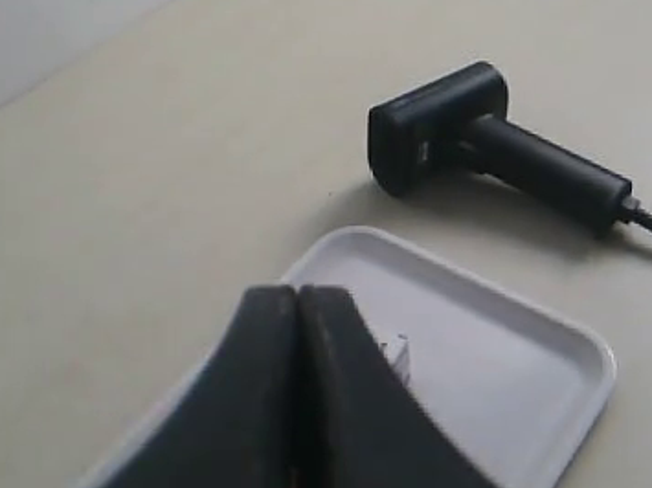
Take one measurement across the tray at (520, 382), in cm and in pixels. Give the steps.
Actual span: about 19.6 cm
Edge pixels: (334, 232), (584, 440)
Span in pixels = sqrt((584 - 334)^2 + (440 - 232)^2) = 325 px
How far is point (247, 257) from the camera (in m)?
0.588
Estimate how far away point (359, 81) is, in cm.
72.6
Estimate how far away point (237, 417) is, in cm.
8.3
